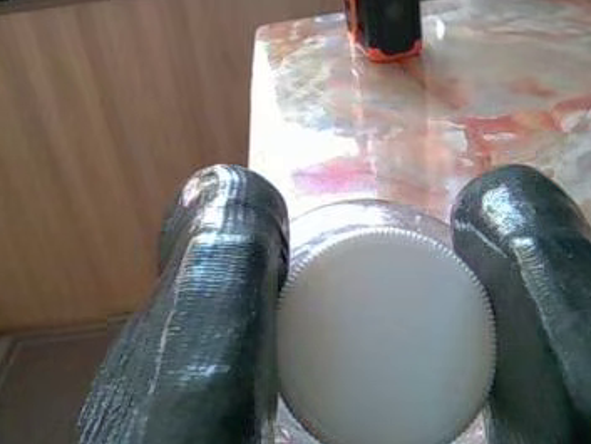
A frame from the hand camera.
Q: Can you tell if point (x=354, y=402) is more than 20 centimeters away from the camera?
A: no
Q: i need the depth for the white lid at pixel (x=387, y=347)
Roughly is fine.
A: 8 centimeters
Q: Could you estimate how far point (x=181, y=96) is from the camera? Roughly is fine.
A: 118 centimeters
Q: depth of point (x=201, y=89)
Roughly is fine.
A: 117 centimeters
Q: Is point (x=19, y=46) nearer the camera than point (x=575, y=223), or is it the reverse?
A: point (x=575, y=223)
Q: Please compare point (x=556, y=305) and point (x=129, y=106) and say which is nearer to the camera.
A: point (x=556, y=305)
